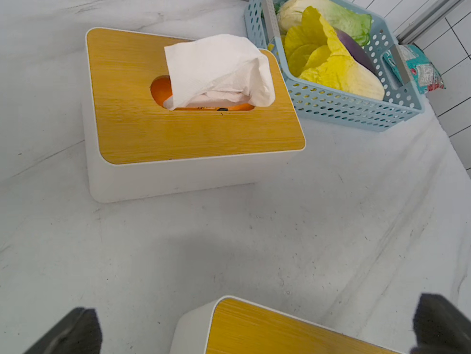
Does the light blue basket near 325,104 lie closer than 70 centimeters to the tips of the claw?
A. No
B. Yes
B
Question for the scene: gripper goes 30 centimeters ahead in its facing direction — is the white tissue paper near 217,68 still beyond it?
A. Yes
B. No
B
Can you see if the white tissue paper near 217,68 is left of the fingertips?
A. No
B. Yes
B
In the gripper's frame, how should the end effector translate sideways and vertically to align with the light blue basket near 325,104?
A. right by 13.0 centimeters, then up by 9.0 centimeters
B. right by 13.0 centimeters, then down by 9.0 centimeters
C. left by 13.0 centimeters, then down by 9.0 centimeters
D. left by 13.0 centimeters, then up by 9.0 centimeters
B
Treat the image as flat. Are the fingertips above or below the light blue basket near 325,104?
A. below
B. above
A
